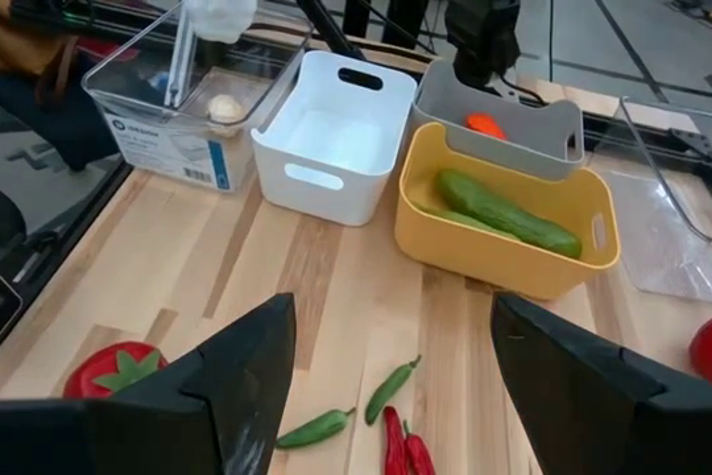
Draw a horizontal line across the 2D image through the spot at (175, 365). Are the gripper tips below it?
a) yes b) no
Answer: b)
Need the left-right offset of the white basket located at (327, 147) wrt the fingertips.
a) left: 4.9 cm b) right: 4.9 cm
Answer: a)
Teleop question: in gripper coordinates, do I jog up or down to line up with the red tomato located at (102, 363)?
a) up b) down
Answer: b)
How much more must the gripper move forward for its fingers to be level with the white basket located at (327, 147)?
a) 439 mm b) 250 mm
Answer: a)
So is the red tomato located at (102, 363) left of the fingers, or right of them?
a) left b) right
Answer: a)
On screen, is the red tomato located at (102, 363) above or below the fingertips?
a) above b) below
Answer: b)
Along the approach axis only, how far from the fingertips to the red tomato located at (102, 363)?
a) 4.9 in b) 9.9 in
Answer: a)
